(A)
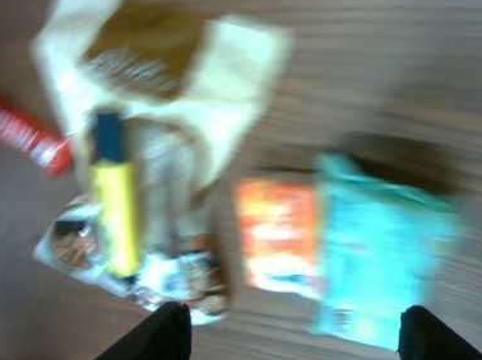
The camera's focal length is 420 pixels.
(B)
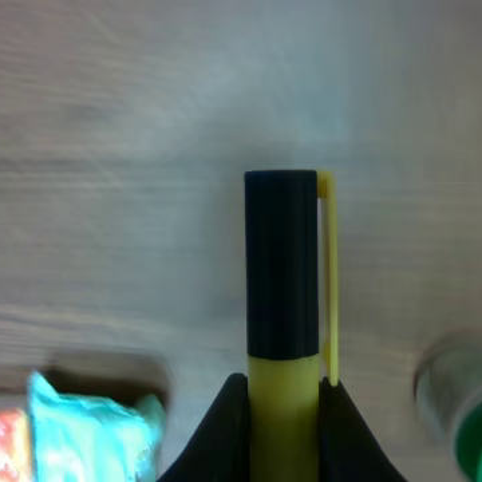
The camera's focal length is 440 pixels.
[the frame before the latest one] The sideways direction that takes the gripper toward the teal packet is right.
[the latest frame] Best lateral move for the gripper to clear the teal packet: right.
